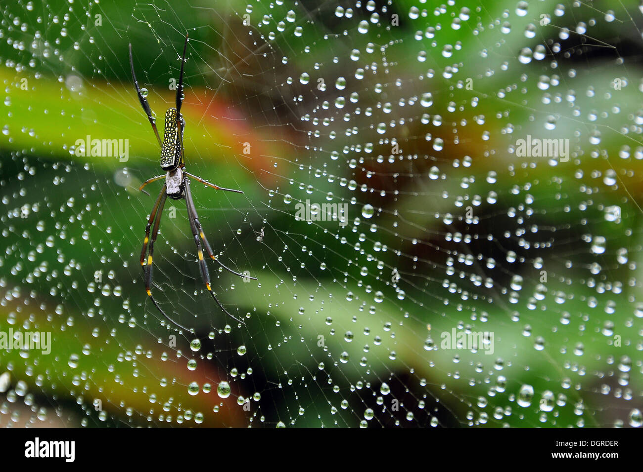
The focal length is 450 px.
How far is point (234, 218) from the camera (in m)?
0.16
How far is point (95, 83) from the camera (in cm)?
17.0
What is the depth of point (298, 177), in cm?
16.4
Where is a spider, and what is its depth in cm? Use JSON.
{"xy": [175, 190], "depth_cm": 15.0}
